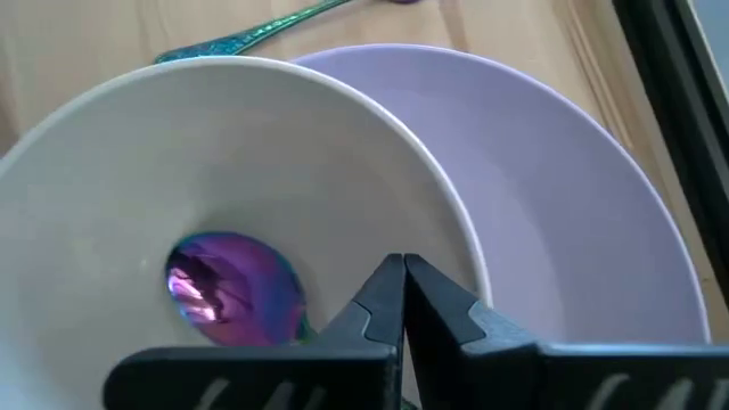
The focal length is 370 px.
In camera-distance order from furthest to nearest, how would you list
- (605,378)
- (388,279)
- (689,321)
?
1. (689,321)
2. (388,279)
3. (605,378)

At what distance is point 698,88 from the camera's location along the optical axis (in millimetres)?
190

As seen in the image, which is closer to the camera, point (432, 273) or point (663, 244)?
point (432, 273)

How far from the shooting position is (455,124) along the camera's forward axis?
17.7 cm

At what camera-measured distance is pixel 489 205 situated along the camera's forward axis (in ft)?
0.581

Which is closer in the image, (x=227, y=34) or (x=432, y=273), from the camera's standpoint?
(x=432, y=273)

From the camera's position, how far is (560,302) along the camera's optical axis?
0.581 ft

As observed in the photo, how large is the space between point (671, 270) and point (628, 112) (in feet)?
0.273

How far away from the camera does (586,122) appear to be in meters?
0.174

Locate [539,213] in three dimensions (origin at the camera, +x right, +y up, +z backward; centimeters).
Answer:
(8.2, -0.3, -17.8)

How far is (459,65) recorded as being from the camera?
17.1cm

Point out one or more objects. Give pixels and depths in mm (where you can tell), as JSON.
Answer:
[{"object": "cream bowl", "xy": [149, 148]}, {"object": "lavender plate", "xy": [570, 205], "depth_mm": 177}, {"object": "teal-handled fork", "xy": [246, 37], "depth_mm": 186}]

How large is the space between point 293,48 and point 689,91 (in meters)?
0.206

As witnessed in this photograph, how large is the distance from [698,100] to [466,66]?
5.00 inches

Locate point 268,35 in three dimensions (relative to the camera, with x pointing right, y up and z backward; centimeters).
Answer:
(-5.3, 8.8, -18.8)

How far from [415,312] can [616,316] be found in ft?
0.472

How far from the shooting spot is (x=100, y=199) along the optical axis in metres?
0.123

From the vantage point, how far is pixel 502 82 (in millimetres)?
172
